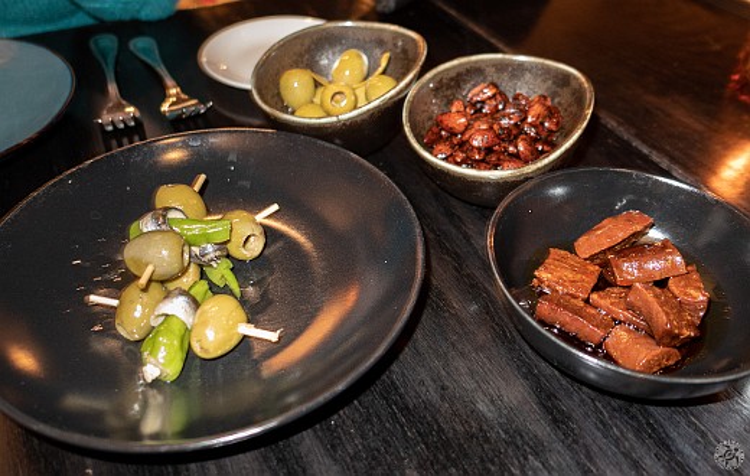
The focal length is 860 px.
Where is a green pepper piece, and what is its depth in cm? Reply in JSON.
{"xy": [193, 230], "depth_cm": 47.9}
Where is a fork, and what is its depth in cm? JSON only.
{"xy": [116, 101], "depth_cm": 62.9}
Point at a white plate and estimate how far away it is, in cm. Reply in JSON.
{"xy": [245, 46], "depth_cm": 70.3}
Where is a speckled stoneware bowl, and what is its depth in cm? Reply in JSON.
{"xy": [509, 82], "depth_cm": 58.4}
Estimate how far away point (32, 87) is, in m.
0.630
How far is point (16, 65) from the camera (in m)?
0.647
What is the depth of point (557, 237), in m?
0.501
